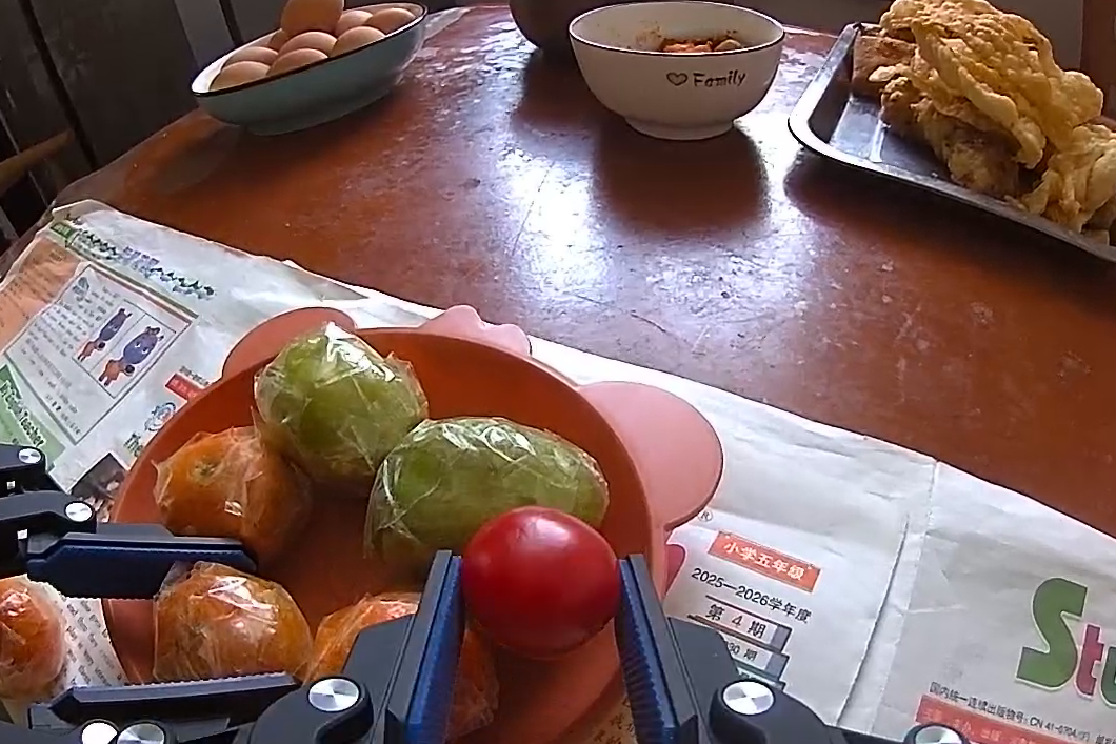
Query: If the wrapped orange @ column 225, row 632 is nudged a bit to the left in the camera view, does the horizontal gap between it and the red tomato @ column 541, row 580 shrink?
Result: no
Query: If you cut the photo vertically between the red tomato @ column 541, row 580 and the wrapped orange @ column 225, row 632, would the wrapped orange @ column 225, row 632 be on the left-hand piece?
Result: yes
